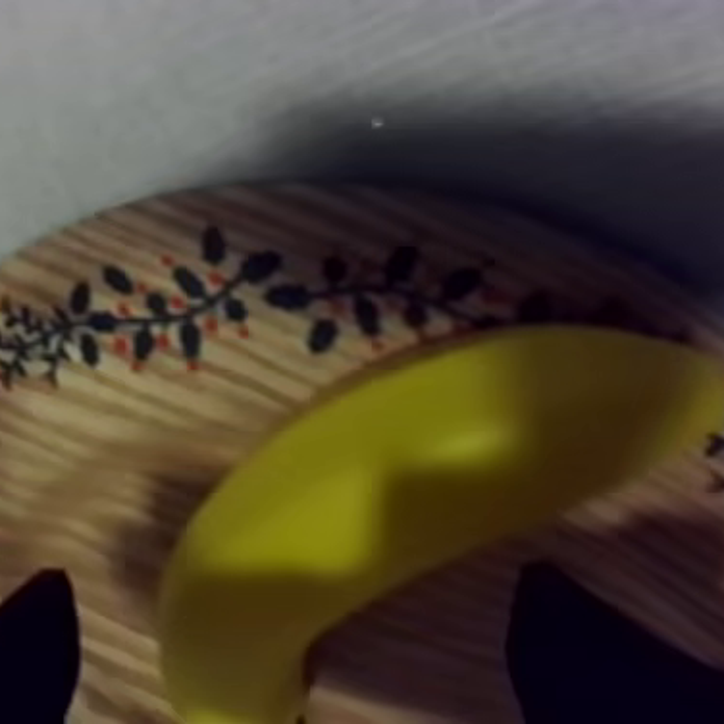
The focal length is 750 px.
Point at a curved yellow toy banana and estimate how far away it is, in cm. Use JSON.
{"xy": [441, 470], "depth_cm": 11.7}
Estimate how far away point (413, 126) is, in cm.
13.9
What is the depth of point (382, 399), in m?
0.126
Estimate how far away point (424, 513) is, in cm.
12.0
